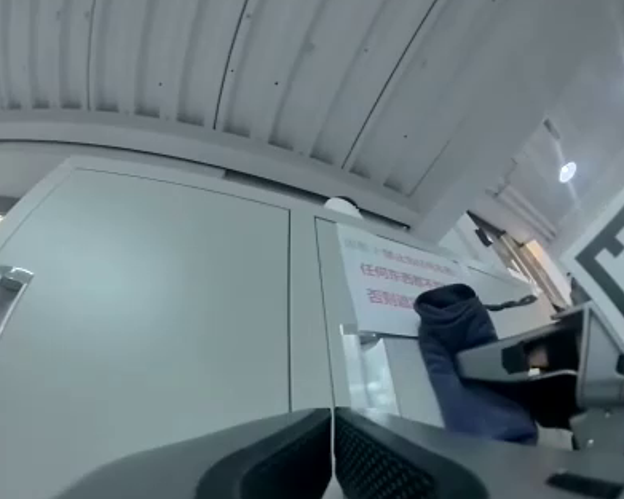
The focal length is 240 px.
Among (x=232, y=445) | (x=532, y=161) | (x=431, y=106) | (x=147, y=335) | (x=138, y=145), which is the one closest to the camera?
(x=232, y=445)

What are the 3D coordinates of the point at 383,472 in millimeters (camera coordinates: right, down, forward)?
(23, 74, 58)

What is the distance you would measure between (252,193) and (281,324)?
0.562ft

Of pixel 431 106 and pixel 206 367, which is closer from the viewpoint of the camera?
pixel 206 367

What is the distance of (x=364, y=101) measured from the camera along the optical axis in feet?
3.708

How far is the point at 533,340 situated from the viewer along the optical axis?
0.357 ft

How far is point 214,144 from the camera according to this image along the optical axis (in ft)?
3.535

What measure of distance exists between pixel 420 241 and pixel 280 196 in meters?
0.223

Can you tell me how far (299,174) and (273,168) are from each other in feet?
0.419

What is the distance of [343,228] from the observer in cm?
29.9

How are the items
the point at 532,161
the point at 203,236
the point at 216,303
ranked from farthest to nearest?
1. the point at 532,161
2. the point at 203,236
3. the point at 216,303

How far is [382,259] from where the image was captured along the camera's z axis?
0.284 m

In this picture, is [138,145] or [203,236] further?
[138,145]

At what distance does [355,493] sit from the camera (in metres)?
0.068

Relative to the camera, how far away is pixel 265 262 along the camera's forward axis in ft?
0.707

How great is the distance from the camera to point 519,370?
113mm

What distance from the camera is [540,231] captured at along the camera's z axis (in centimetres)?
433.8

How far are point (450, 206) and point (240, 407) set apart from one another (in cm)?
144.9

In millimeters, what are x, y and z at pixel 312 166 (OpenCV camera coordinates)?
(-3, -435, 1252)

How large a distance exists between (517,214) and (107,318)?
5.741 metres

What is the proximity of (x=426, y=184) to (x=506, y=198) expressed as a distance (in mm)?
3865

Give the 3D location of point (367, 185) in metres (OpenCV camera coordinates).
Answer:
(0.316, -0.372, 1.362)

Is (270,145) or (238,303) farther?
(270,145)
